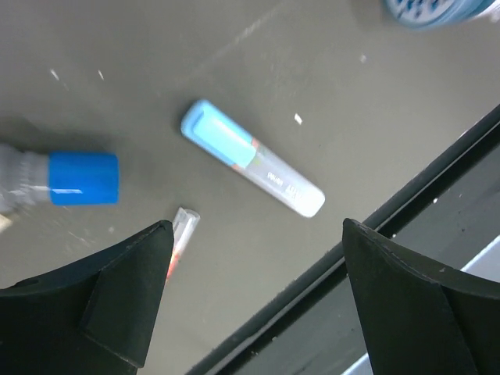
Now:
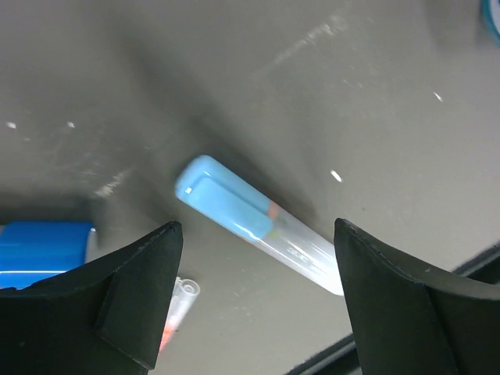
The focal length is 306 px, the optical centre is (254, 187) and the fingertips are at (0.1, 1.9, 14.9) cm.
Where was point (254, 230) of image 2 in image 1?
[241, 158]
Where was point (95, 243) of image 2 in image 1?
[122, 174]
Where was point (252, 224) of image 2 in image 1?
[239, 153]
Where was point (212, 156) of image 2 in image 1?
[208, 100]
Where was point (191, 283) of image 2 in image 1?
[192, 212]
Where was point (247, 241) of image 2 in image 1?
[235, 169]
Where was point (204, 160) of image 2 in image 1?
[202, 103]
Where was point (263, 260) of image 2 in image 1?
[248, 188]
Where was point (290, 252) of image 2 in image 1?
[269, 178]
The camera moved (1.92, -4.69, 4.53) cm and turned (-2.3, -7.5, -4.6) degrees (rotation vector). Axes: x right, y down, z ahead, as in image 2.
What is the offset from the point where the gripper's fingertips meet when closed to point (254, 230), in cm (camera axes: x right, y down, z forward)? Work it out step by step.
Match in image 1: (241, 158)
Lens distortion: small
With the camera's turn undone = (241, 158) rotated by (2.3, 7.5, 4.6) degrees = (284, 146)
Shift in y = 146 - 230 = -84 px
Pixels from centre = 146 - 187 = -41 px
Depth = (focal length × move down - pixels from centre × move ahead) / shift = (306 × (-4.69) - (-41) × 4.53) / (-84) = (-1435.14 - (-185.73)) / (-84) = -1249.41 / (-84) = 14.9 cm
Right of the camera = (x - centre x) × depth / focal length = (254 - 254) × 14.9 / 306 = 0.0 cm
Down from the camera = (y - centre y) × depth / focal length = (230 - 187) × 14.9 / 306 = 2.1 cm
Offset = (right, down, depth) - fingertips = (0.0, 2.1, 14.9) - (0.1, 1.9, 14.9) = (-0.1, 0.2, 0.0) cm
Between the fingers? yes
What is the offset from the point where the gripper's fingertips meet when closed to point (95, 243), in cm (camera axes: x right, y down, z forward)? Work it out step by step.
Match in image 1: (122, 174)
Lens distortion: small
With the camera's turn undone = (122, 174) rotated by (2.3, 7.5, 4.6) degrees = (169, 154)
Shift in y = 154 - 243 = -89 px
Pixels from centre = 154 - 187 = -33 px
Depth = (focal length × move down - pixels from centre × move ahead) / shift = (306 × (-4.69) - (-33) × 4.53) / (-89) = (-1435.14 - (-149.49)) / (-89) = -1285.65 / (-89) = 14.4 cm
Right of the camera = (x - centre x) × depth / focal length = (95 - 254) × 14.4 / 306 = -7.5 cm
Down from the camera = (y - centre y) × depth / focal length = (243 - 187) × 14.4 / 306 = 2.6 cm
Offset = (right, down, depth) - fingertips = (-7.5, 2.6, 14.4) - (0.1, 1.9, 14.9) = (-7.6, 0.7, -0.5) cm
Between the fingers? no
